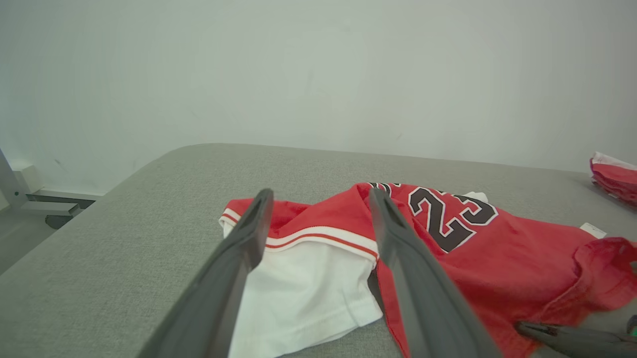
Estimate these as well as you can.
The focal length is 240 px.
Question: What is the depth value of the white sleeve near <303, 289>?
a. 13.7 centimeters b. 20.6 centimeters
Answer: b

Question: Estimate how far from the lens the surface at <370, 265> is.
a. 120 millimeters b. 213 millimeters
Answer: b

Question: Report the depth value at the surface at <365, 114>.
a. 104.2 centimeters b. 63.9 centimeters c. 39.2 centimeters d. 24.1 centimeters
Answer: b

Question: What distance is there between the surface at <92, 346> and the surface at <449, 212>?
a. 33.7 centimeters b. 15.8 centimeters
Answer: a

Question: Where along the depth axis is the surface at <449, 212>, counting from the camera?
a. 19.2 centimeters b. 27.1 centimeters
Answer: b

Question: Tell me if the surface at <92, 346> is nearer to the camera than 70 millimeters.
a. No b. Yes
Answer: a

